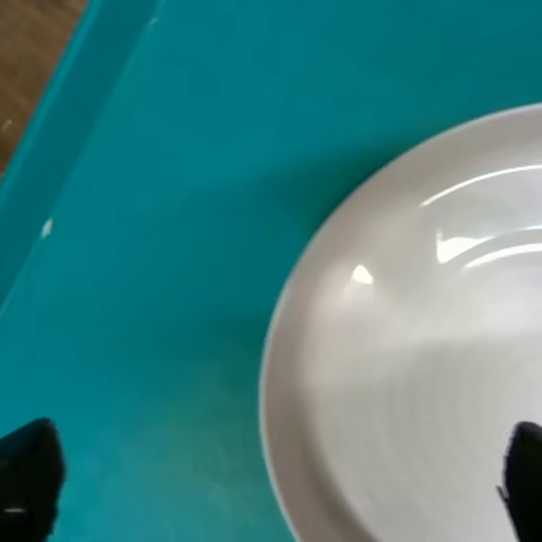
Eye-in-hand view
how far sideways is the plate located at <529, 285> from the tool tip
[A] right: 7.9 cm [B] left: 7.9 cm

[A]

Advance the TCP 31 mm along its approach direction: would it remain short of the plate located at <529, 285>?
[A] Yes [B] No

[A]

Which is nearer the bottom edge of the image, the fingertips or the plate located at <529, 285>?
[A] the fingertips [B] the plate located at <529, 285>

[A]

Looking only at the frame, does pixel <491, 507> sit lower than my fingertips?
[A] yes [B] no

[A]

